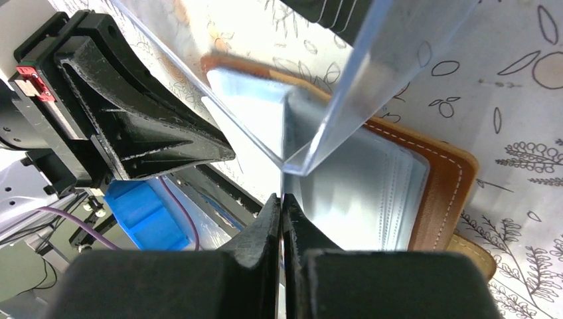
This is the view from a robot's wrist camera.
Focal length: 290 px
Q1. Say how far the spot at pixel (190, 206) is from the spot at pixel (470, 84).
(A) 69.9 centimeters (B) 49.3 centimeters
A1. B

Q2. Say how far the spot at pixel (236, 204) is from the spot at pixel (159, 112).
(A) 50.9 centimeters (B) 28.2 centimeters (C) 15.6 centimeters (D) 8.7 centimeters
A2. C

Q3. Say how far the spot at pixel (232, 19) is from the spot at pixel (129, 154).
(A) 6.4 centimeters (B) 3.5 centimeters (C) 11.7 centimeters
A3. C

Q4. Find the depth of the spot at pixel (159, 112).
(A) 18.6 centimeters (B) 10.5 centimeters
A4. A

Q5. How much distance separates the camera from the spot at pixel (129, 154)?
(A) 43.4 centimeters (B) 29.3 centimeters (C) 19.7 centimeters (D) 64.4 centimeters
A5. C

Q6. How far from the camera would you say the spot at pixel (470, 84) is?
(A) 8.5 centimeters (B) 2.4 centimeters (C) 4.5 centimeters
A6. A

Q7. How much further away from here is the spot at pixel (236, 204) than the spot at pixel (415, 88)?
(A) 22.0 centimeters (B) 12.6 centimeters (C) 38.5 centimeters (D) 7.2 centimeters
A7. A

